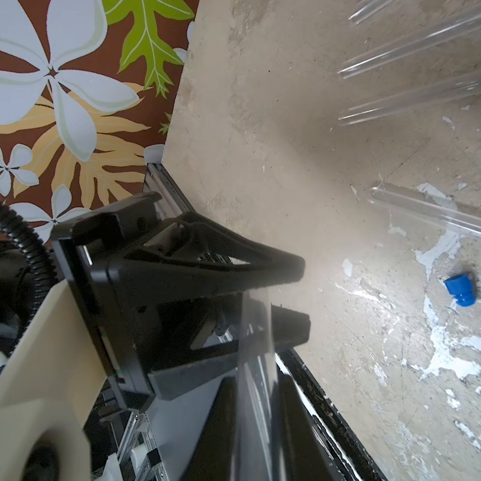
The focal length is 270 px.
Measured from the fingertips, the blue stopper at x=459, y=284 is 19 cm away.
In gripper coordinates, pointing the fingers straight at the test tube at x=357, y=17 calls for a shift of 10 cm right and 15 cm up.
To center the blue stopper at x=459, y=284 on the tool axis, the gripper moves 15 cm right and 3 cm down.
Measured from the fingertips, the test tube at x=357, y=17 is 32 cm away.
